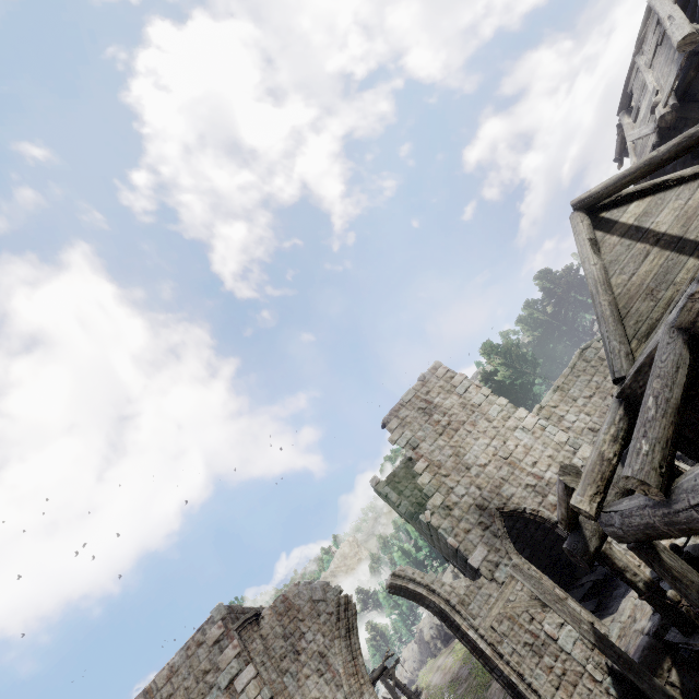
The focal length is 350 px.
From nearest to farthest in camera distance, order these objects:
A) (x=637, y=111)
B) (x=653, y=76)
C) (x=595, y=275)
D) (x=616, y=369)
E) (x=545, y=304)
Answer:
1. (x=616, y=369)
2. (x=595, y=275)
3. (x=653, y=76)
4. (x=637, y=111)
5. (x=545, y=304)

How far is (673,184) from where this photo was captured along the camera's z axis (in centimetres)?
935

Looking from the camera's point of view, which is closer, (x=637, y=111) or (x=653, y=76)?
(x=653, y=76)

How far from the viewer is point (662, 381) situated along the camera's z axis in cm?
456

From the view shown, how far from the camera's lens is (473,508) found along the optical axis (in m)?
12.7

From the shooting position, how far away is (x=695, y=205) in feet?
29.0

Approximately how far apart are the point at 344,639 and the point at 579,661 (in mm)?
6771

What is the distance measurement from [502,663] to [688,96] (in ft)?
66.4

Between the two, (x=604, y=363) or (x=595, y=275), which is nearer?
(x=595, y=275)

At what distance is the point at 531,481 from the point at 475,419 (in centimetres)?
298

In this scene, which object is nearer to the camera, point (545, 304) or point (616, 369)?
point (616, 369)

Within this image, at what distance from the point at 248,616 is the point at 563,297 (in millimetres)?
67494

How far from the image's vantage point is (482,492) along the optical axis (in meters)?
13.0

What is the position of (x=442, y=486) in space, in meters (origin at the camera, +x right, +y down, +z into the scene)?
(3.58, 5.26, 13.41)

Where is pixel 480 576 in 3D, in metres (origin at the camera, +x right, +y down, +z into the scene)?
(4.53, 7.87, 12.14)

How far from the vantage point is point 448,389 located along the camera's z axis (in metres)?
15.9

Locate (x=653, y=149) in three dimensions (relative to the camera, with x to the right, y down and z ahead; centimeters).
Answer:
(1258, -829, 1445)

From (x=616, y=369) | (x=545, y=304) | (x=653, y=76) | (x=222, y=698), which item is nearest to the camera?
(x=616, y=369)

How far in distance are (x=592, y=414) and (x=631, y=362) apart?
9.38 m

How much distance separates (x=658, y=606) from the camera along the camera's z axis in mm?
6781

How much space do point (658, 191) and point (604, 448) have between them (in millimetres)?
7799

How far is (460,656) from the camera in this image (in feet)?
99.1

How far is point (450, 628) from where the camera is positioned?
11055 millimetres
